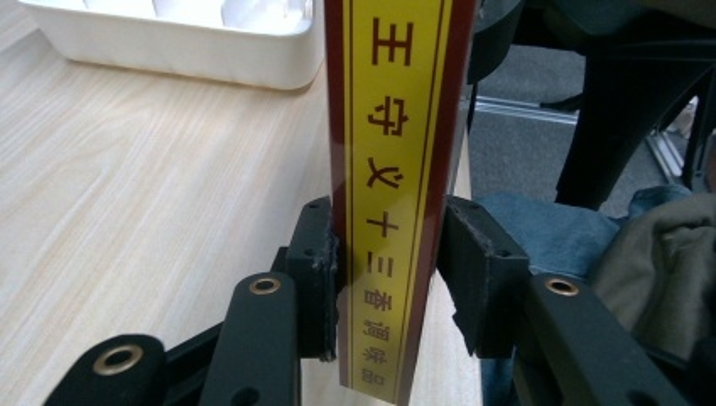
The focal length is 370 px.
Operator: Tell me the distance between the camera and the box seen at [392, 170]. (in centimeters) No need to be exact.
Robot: 7
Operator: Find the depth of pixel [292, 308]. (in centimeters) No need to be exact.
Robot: 6
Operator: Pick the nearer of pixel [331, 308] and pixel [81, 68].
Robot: pixel [331, 308]
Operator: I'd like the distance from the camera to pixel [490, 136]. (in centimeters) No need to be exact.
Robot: 123
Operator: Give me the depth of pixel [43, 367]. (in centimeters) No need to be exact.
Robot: 16
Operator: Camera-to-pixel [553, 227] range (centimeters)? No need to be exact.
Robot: 32
